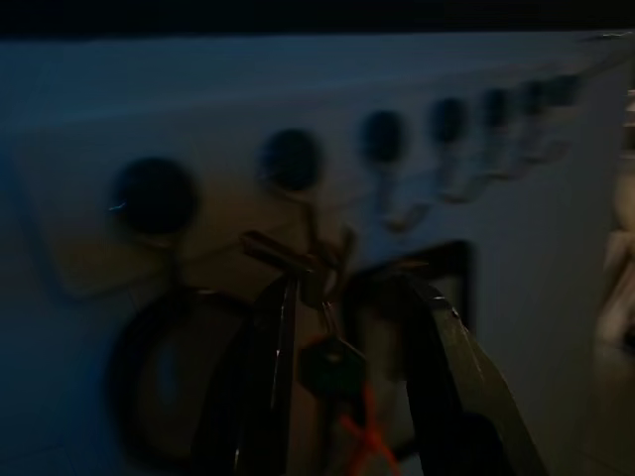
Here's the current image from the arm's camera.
**Along the viewing direction, how far away is the surface at column 163, row 167 (millimeters)?**
Around 95 mm

**Along the viewing direction, how far away is the hook @ column 311, row 224 (millimeters)?**
Around 122 mm

**Along the viewing direction, how far away is the surface at column 470, row 284 (millimeters)?**
Around 179 mm

**Along the viewing direction, how far away is the surface at column 310, row 200 (millimeters)?**
Around 122 mm

**Along the viewing direction, how far away is the surface at column 160, row 279 (millimeters)?**
Around 99 mm

